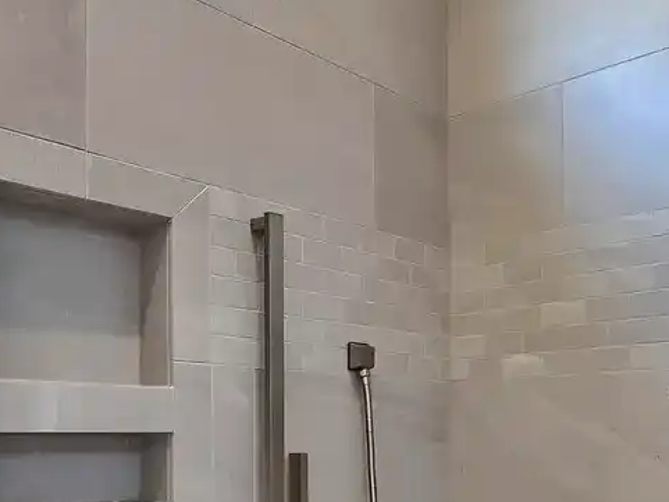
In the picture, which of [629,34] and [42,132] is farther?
[629,34]

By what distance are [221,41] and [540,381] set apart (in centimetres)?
85

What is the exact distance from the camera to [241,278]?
1.58m

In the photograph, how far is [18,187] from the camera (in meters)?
1.33

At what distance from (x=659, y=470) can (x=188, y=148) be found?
96 centimetres

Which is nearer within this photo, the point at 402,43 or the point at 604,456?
the point at 604,456

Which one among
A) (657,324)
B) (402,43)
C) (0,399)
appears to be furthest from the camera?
(402,43)

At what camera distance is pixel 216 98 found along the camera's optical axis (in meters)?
1.59

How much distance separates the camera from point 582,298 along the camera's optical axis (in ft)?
5.66

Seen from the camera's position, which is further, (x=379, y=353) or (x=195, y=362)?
(x=379, y=353)

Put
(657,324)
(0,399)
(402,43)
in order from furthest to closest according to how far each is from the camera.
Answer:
(402,43) → (657,324) → (0,399)

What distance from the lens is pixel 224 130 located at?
1.59 meters

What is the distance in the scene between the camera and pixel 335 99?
5.89 ft

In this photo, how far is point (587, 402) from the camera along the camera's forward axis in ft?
5.54

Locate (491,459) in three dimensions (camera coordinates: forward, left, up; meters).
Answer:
(1.83, -0.32, -0.42)

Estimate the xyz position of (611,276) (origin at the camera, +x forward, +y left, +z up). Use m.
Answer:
(1.68, -0.52, -0.05)

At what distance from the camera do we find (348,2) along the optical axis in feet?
6.08

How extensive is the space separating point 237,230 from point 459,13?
0.79m

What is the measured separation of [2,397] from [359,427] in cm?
68

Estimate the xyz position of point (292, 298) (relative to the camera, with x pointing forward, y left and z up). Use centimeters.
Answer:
(166, 7, -9)

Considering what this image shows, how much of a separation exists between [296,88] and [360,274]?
0.36 m

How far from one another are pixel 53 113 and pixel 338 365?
0.66 meters

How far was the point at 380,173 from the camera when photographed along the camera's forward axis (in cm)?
187
